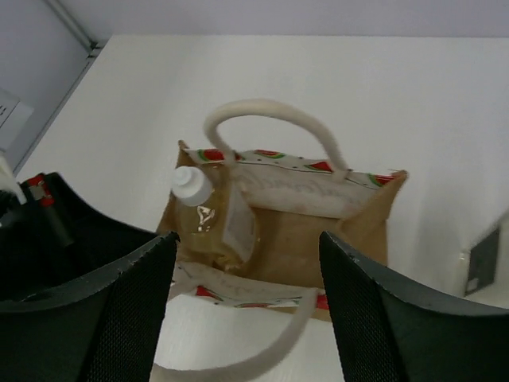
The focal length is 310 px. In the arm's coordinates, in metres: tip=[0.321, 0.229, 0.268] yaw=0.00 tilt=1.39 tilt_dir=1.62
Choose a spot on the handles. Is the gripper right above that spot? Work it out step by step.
Handles: pixel (267, 111)
Spot straight below the gripper: (302, 314)
Error right in the image ≈ 0.011 m, after correcting for the viewing angle (in raw pixels, the point is left of the landing spot)
Error up in the image ≈ 0.080 m
Image right, in the arm's axes = (cos(yaw), sin(yaw)) = (cos(0.00), sin(0.00)) = (1.000, 0.000)
Image up, in the arm's axes = (-sin(yaw), cos(yaw)) = (0.000, 1.000)
Move = error right * image right + error up * image up = 0.011 * (1.000, 0.000) + 0.080 * (0.000, 1.000) = (0.011, 0.080) m
New position = tip + move = (0.321, 0.229) + (0.011, 0.080) = (0.332, 0.309) m
Distance to move = sqrt(0.011^2 + 0.080^2) = 0.081 m
Lined up (within 0.02 m)? 0.081 >= 0.02, so no
